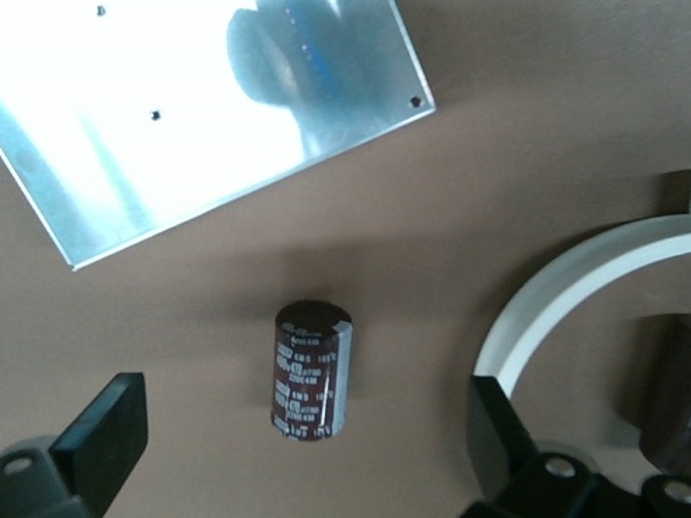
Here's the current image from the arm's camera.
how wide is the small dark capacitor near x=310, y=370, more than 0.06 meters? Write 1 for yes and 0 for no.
0
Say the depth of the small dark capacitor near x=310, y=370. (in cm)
20.1 centimeters.
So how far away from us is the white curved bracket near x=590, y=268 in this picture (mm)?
198 millimeters.
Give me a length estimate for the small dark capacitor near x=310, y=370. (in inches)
2.1 inches.
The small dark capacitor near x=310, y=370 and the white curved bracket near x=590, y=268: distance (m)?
0.109 meters.
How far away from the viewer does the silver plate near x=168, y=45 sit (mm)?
160 millimeters.
